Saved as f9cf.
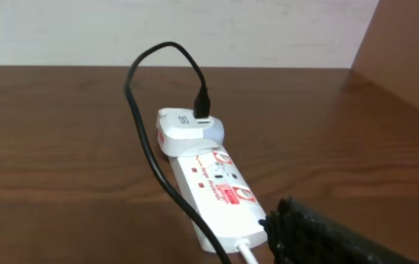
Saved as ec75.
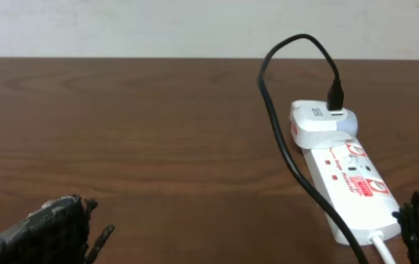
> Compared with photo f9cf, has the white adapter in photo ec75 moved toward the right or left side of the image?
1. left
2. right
2. right
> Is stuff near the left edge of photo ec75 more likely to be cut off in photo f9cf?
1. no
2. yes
2. yes
